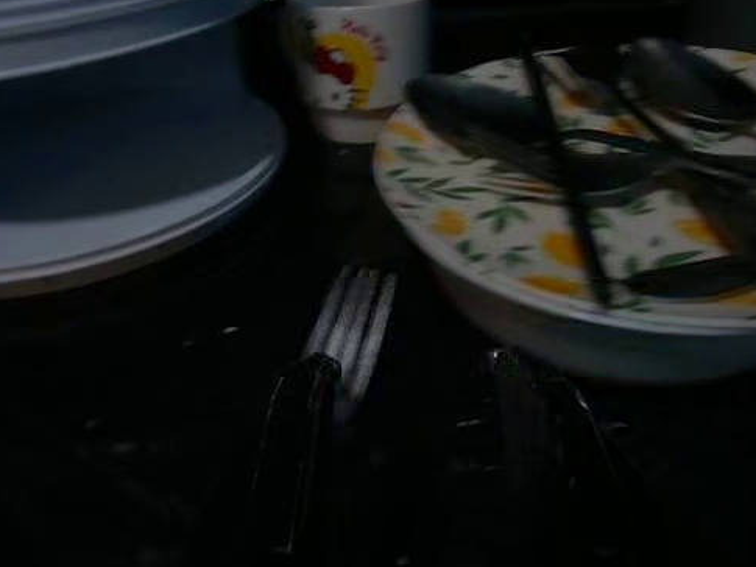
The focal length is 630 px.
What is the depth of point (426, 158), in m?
0.240
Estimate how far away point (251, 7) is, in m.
0.301
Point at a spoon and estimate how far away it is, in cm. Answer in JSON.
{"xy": [689, 88], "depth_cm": 25.8}
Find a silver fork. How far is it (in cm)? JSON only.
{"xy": [349, 329], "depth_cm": 22.7}
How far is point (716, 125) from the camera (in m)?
0.246
